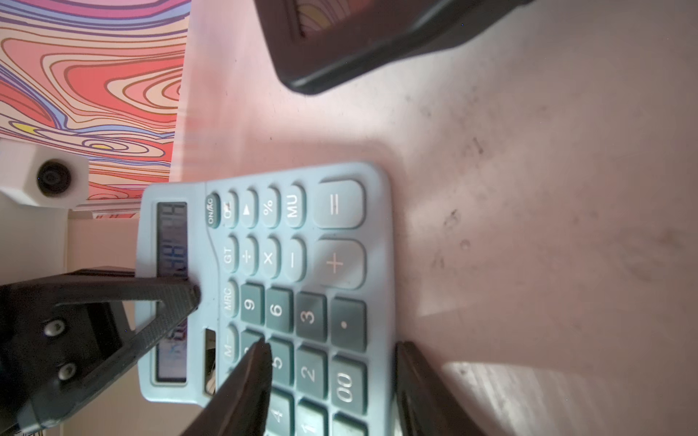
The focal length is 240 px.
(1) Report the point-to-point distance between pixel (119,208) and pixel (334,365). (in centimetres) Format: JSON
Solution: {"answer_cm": 93.8}
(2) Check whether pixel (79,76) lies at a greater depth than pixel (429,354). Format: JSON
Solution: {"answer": true}
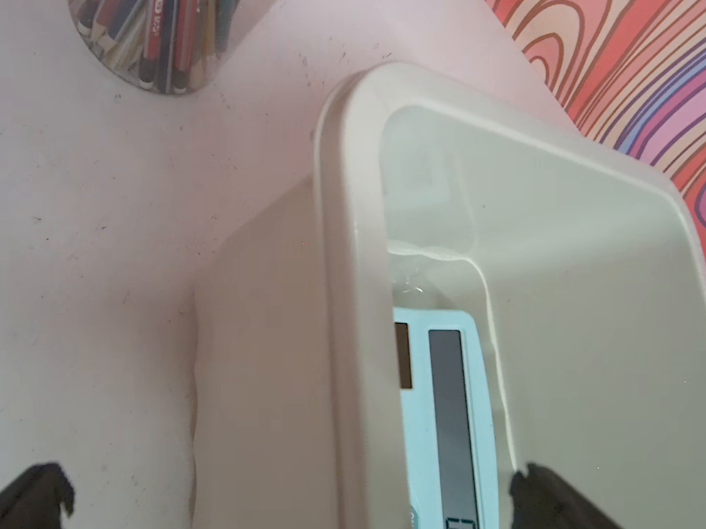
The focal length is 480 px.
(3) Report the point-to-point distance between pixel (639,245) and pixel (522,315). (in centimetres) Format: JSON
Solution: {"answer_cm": 6.9}
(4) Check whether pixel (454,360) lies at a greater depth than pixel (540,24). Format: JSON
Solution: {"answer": false}
